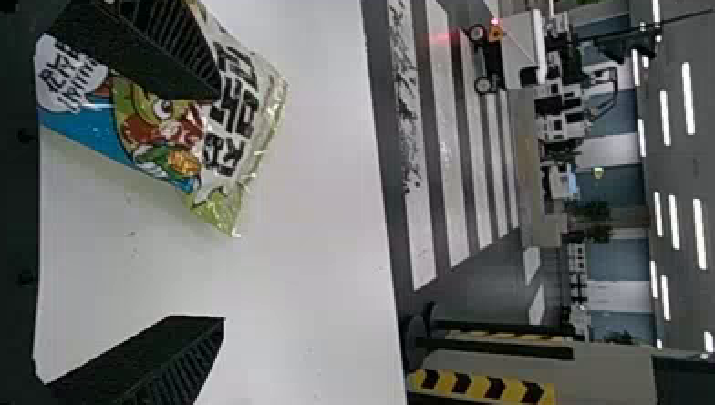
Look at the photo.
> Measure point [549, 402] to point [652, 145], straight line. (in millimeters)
11028 millimeters
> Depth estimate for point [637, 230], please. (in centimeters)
1226.6 centimeters
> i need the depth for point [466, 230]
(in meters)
3.560 meters
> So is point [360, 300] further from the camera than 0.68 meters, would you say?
No
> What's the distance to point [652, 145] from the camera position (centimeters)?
1020.3 centimeters
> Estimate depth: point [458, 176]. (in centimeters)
349.1 centimeters
